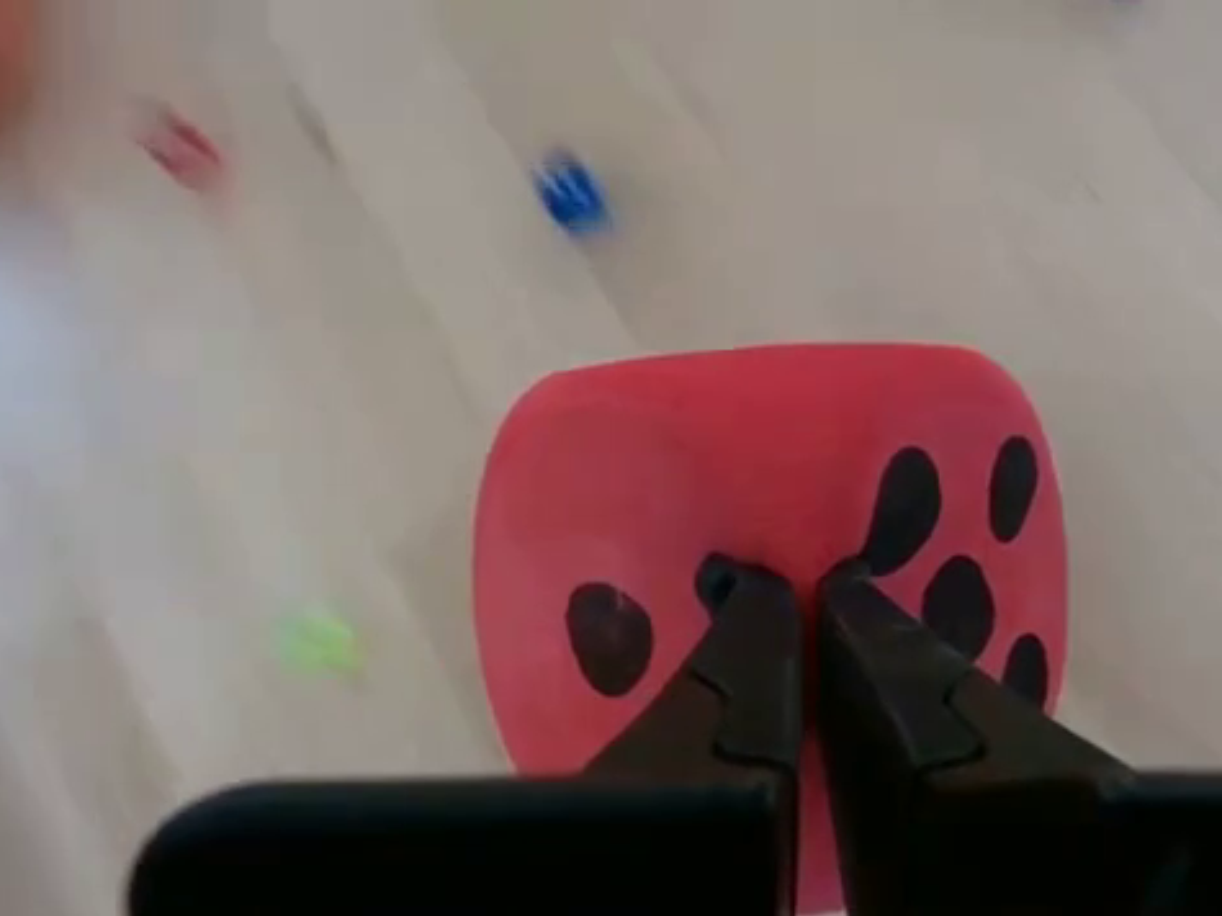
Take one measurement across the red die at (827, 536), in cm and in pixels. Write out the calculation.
True size ≈ 10.4 cm
Endpoints: (476, 582), (1057, 506)
Size in pixels = sqrt((1057 - 476)^2 + (582 - 506)^2) = 586 px
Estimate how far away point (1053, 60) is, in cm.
21.2
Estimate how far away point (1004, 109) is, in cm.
21.4
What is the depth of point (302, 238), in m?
0.252
